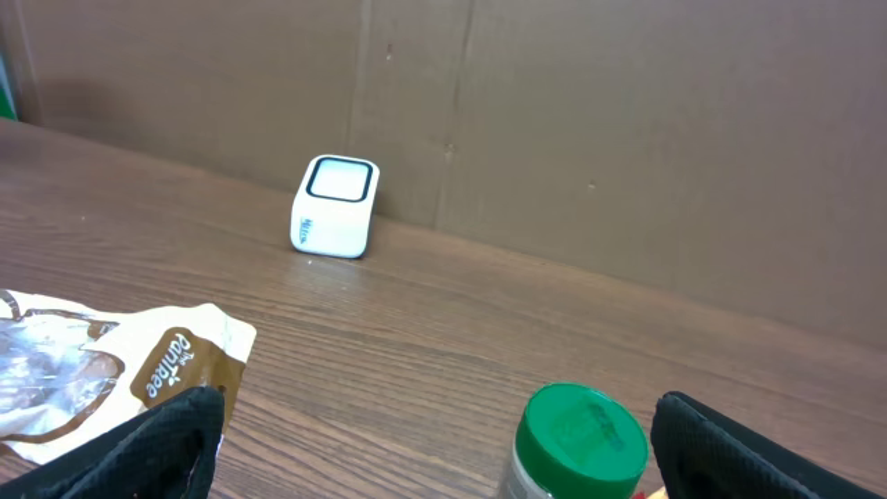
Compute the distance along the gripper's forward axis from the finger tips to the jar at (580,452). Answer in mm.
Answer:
About 84 mm, forward only.
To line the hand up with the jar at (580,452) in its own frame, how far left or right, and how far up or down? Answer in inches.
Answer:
It's 2.7 in to the right and 4.3 in down.
